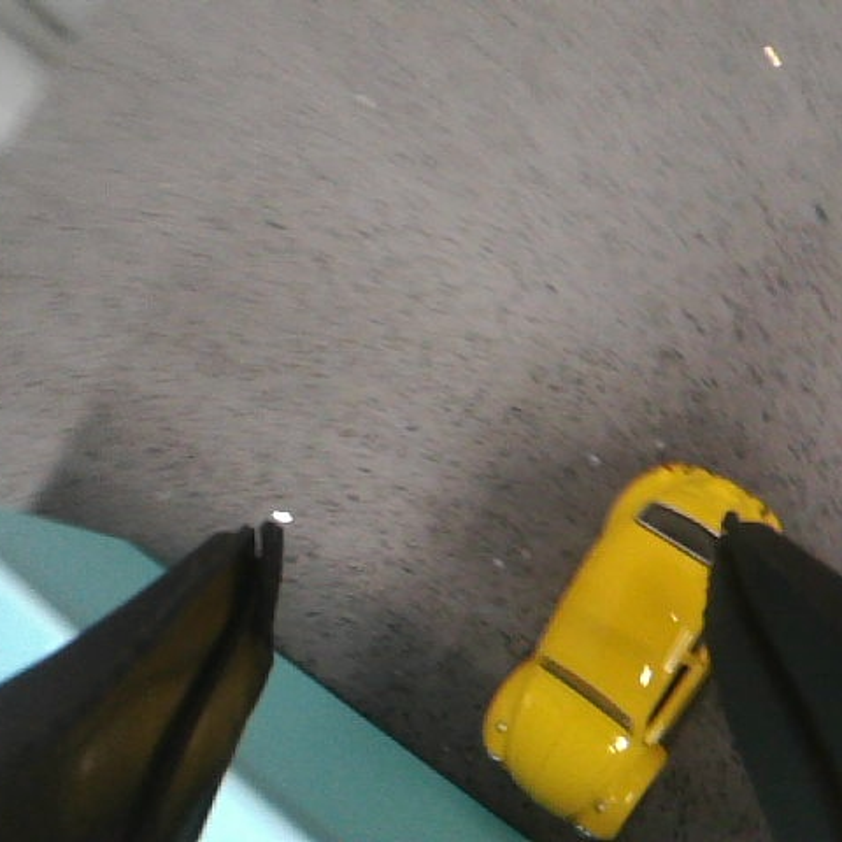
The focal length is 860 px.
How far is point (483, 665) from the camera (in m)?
0.275
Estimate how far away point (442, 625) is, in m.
0.283
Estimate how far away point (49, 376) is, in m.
0.383
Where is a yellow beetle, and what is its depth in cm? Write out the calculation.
Position in the image: (577, 723)
Edges: (536, 801), (732, 483)
Size in pixels = sqrt((732 - 536)^2 + (801 - 483)^2) = 374 px
Actual size ≈ 10.5 cm
Distance = focal length * actual size / size in pixels = 860 * 10.5 / 374 = 24.1 cm
